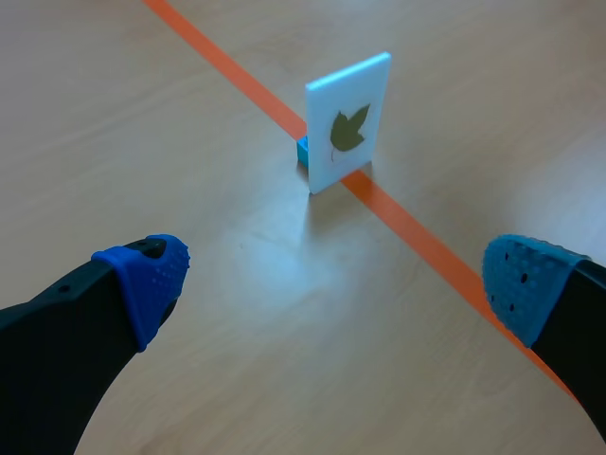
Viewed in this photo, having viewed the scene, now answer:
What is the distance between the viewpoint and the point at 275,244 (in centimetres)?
25.5

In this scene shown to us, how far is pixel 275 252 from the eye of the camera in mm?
252

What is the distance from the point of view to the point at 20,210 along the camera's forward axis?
0.268 metres

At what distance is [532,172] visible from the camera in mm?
284

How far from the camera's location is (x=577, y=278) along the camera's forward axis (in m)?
0.077

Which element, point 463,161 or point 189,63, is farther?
point 189,63

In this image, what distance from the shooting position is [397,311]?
0.765 feet

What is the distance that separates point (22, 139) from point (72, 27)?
0.147 m

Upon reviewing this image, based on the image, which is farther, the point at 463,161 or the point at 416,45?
the point at 416,45

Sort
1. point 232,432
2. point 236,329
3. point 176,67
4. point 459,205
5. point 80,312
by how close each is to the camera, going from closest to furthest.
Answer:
1. point 80,312
2. point 232,432
3. point 236,329
4. point 459,205
5. point 176,67

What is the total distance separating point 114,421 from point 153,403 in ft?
0.074

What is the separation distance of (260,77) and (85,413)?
315mm

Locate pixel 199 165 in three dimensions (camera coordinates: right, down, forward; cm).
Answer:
(-8.2, -5.3, 28.7)

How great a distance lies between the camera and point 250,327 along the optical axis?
22.9 centimetres

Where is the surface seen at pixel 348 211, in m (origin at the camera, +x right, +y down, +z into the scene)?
(0.031, -0.016, 0.267)

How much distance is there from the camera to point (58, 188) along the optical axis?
277 millimetres

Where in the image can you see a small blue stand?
(303, 151)

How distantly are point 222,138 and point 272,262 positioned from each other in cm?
11.7
